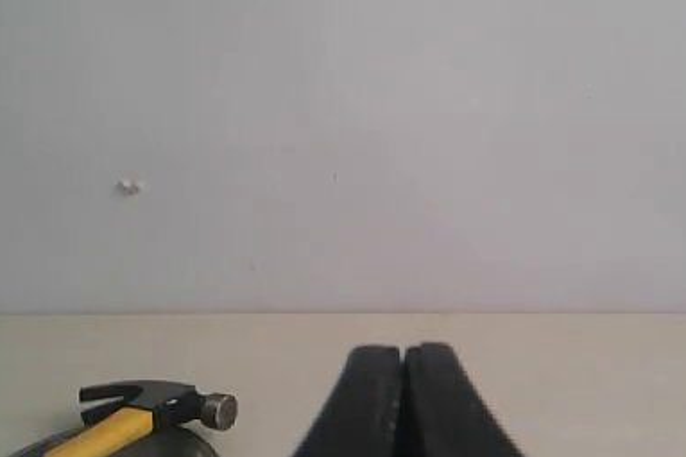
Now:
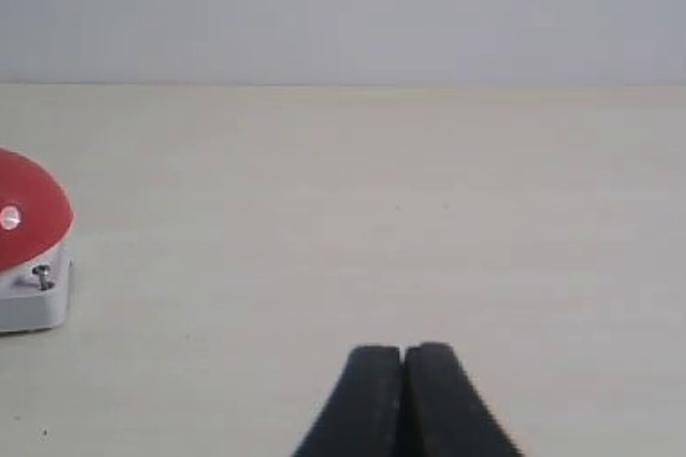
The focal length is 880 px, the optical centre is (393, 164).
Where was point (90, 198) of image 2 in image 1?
out of view
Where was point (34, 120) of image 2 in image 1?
hidden
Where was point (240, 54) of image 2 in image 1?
[586, 285]
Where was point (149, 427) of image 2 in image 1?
out of view
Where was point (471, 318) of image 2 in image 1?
out of view
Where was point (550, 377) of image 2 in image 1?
out of view
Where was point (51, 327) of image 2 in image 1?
out of view
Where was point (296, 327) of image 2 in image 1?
out of view
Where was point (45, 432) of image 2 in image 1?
out of view
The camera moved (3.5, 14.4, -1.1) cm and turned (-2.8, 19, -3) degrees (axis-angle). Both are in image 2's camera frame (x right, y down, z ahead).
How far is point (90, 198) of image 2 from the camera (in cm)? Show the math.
In image 1: out of view, so can't triangulate
Depth by eye ≈ 53.9 cm
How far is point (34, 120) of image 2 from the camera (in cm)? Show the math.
In image 1: hidden, so can't triangulate
Depth by eye ≈ 63.2 cm
